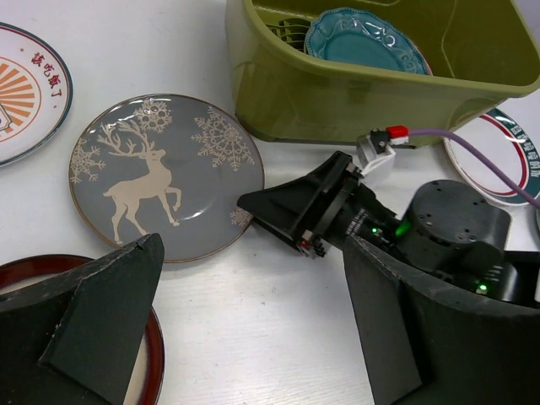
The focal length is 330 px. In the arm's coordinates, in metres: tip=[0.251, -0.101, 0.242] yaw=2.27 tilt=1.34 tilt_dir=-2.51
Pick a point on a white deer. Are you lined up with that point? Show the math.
White deer: pixel (126, 193)
Going straight down, the gripper lands at: (194, 310)
Gap right in the picture ~ -0.087 m
Gap up in the picture ~ 0.119 m
Picture right, in the arm's axes = (cos(yaw), sin(yaw)) = (cos(2.27), sin(2.27)) = (-0.644, 0.765)
Picture up, in the arm's axes = (-sin(yaw), cos(yaw)) = (-0.765, -0.644)
Move = gap right * picture right + gap up * picture up = -0.087 * (-0.644, 0.765) + 0.119 * (-0.765, -0.644) = (-0.035, -0.143) m
Target = tip + move = (0.251, -0.101) + (-0.035, -0.143) = (0.216, -0.244) m
Length of the move = sqrt((-0.035)**2 + (-0.143)**2) = 0.147 m
Lined up (within 0.02 m)? 0.147 >= 0.02, so no
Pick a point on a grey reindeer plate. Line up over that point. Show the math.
Grey reindeer plate: pixel (164, 164)
Going straight down, the gripper lands at: (194, 310)
Gap right in the picture ~ -0.053 m
Gap up in the picture ~ 0.165 m
Picture right, in the arm's axes = (cos(yaw), sin(yaw)) = (cos(2.27), sin(2.27)) = (-0.644, 0.765)
Picture up, in the arm's axes = (-sin(yaw), cos(yaw)) = (-0.765, -0.644)
Move = gap right * picture right + gap up * picture up = -0.053 * (-0.644, 0.765) + 0.165 * (-0.765, -0.644) = (-0.092, -0.147) m
Target = tip + move = (0.251, -0.101) + (-0.092, -0.147) = (0.159, -0.248) m
Length of the move = sqrt((-0.092)**2 + (-0.147)**2) = 0.173 m
Already lined up (within 0.02 m)? 0.173 >= 0.02, so no
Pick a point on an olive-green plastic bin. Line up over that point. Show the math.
Olive-green plastic bin: pixel (293, 96)
Going straight down, the gripper lands at: (194, 310)
Gap right in the picture ~ 0.070 m
Gap up in the picture ~ 0.205 m
Picture right, in the arm's axes = (cos(yaw), sin(yaw)) = (cos(2.27), sin(2.27)) = (-0.644, 0.765)
Picture up, in the arm's axes = (-sin(yaw), cos(yaw)) = (-0.765, -0.644)
Move = gap right * picture right + gap up * picture up = 0.070 * (-0.644, 0.765) + 0.205 * (-0.765, -0.644) = (-0.202, -0.078) m
Target = tip + move = (0.251, -0.101) + (-0.202, -0.078) = (0.049, -0.179) m
Length of the move = sqrt((-0.202)**2 + (-0.078)**2) = 0.217 m
Already lined up (within 0.02 m)? 0.217 >= 0.02, so no
